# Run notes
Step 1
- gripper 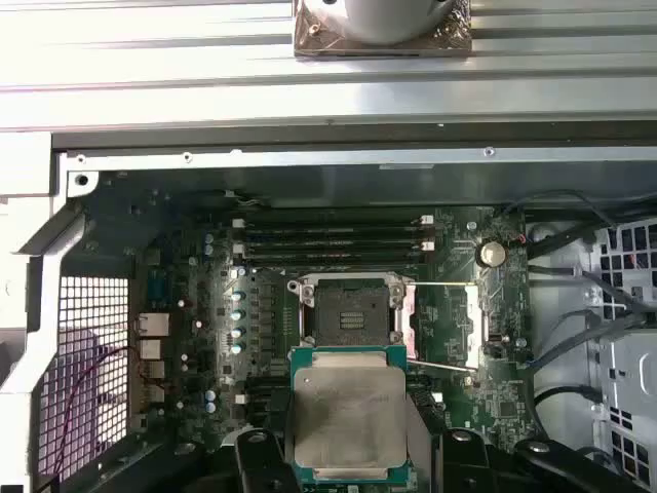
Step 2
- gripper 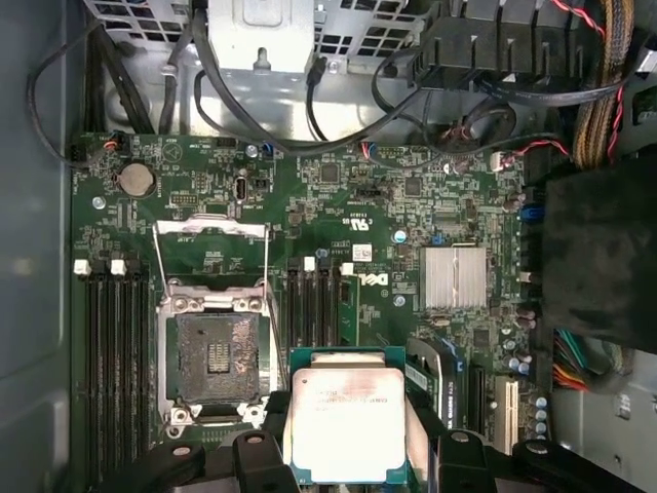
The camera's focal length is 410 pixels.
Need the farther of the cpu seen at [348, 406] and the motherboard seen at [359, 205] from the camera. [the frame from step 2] The motherboard.
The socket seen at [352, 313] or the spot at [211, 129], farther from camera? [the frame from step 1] The socket seen at [352, 313].
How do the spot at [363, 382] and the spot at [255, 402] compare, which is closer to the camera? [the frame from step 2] The spot at [363, 382] is nearer.
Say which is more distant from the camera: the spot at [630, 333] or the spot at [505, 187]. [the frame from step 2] The spot at [505, 187] sits farther back.
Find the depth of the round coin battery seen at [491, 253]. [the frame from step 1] The depth is 32.3 centimetres.
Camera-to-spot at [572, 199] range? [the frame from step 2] 24.4 centimetres or so.
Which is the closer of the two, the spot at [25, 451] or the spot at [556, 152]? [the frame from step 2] The spot at [25, 451] is closer to the camera.
